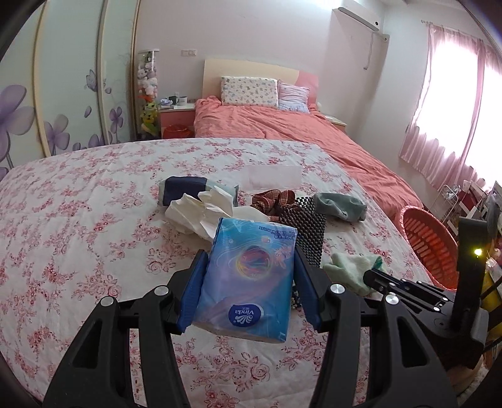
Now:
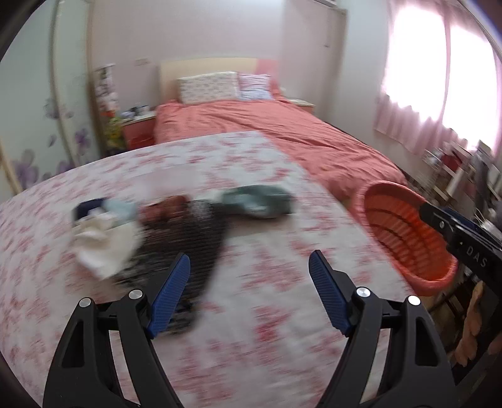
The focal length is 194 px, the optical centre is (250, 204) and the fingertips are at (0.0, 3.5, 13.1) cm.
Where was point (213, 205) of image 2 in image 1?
[311, 204]
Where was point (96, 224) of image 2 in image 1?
[218, 201]
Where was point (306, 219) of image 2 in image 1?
[371, 226]
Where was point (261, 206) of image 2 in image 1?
[345, 211]
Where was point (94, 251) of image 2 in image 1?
[212, 227]
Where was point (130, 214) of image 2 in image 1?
[234, 198]
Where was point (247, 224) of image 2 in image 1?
[331, 223]
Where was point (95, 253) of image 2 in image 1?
[214, 230]
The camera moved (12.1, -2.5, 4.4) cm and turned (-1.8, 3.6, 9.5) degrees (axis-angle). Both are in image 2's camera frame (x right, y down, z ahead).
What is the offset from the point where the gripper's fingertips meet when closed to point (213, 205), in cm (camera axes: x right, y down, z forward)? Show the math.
Match in image 1: (311, 204)
Lens distortion: small
Without the rotation = (311, 204) rotated by (1.8, -3.6, -9.5) degrees = (297, 189)
Disparity in x = 297 - 213 = 84 px
Pixels from centre = 297 - 250 = 47 px
Depth = (focal length * move right - pixels from centre * move ahead) / disparity = (194 * 12.1 - 47 * 4.4) / 84 = (2347.4 - 206.8) / 84 = 2140.6 / 84 = 25.5 cm
Right of the camera = (x - centre x) * depth / focal length = (213 - 250) * 25.5 / 194 = -4.9 cm
Down from the camera = (y - centre y) * depth / focal length = (205 - 204) * 25.5 / 194 = 0.1 cm
From the fingertips = (right, down, depth) - fingertips = (-4.9, 0.1, 25.5) - (0.0, 3.5, 13.1) = (-4.9, -3.4, 12.4) cm
Would closing now pinch that exact spot? no
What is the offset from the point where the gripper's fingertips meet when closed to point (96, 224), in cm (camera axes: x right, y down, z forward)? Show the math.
Match in image 1: (218, 201)
Lens distortion: too large to triangulate
Estimated depth: about 16.3 cm
Right of the camera: about -16.9 cm
Down from the camera: about 2.2 cm
From the fingertips = (right, down, depth) - fingertips = (-16.9, 2.2, 16.3) - (0.0, 3.5, 13.1) = (-16.9, -1.3, 3.2) cm
Would closing now pinch that exact spot? no
